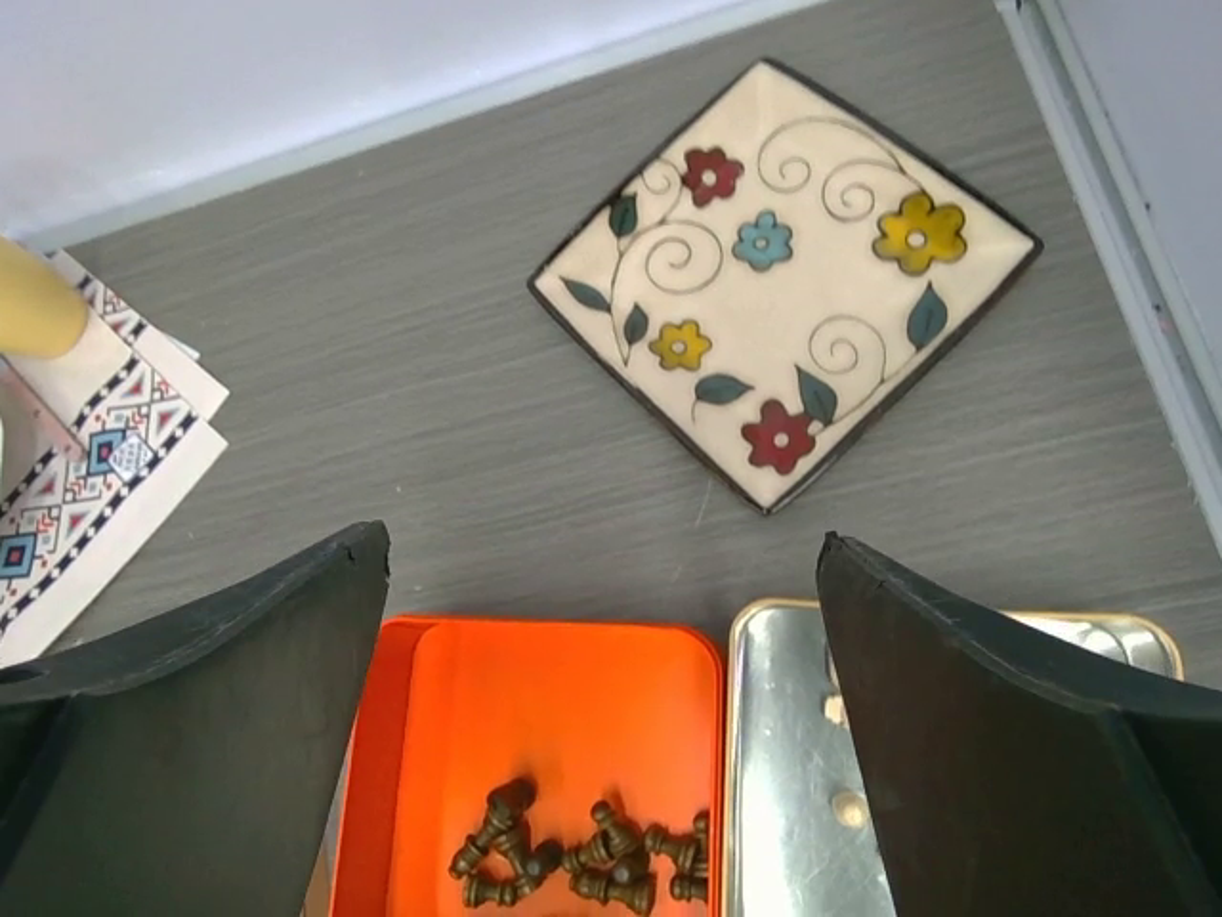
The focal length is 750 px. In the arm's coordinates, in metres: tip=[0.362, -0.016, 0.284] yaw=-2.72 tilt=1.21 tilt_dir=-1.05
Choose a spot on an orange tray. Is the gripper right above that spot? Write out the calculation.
Orange tray: at (600, 711)
Going straight down, the gripper lands at: (725, 638)
Gap right in the picture ≈ -0.074 m
Gap up in the picture ≈ -0.033 m
Picture right, in the arm's axes = (cos(yaw), sin(yaw)) = (cos(-2.72), sin(-2.72)) = (-0.912, -0.409)
Picture up, in the arm's axes = (-sin(yaw), cos(yaw)) = (0.409, -0.912)
Move = gap right × picture right + gap up × picture up = -0.074 × (-0.912, -0.409) + (-0.033) × (0.409, -0.912) = (0.054, 0.060) m
New position = tip + move = (0.362, -0.016) + (0.054, 0.060) = (0.416, 0.044) m
Distance to move = √(0.054² + 0.060²) = 0.081 m
Lined up (within 0.02 m)? 0.081 ≥ 0.02, so no
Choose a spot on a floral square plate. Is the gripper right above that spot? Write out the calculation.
Floral square plate: at (787, 266)
Going straight down, the gripper lands at: (725, 638)
Gap right in the picture ≈ 0.041 m
Gap up in the picture ≈ 0.212 m
Picture right, in the arm's axes = (cos(yaw), sin(yaw)) = (cos(-2.72), sin(-2.72)) = (-0.912, -0.409)
Picture up, in the arm's axes = (-sin(yaw), cos(yaw)) = (0.409, -0.912)
Move = gap right × picture right + gap up × picture up = 0.041 × (-0.912, -0.409) + 0.212 × (0.409, -0.912) = (0.049, -0.210) m
New position = tip + move = (0.362, -0.016) + (0.049, -0.210) = (0.411, -0.226) m
Distance to move = √(0.049² + (-0.210)²) = 0.216 m
Lined up (within 0.02 m)? 0.216 ≥ 0.02, so no
